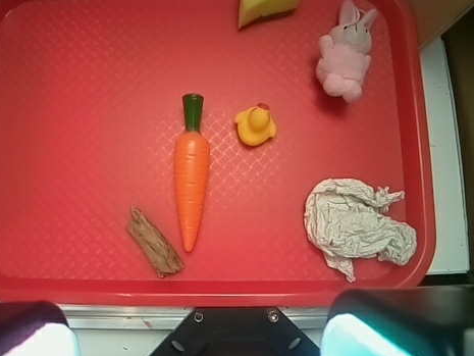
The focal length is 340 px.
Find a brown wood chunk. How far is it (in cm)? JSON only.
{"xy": [155, 242], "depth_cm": 28.1}
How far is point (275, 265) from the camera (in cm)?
28.6
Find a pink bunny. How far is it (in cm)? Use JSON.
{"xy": [347, 53], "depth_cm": 27.2}
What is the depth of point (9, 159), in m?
0.30
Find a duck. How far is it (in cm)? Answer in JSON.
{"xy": [255, 124], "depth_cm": 28.0}
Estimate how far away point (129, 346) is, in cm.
28.6
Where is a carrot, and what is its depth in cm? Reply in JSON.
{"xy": [192, 174], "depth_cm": 27.6}
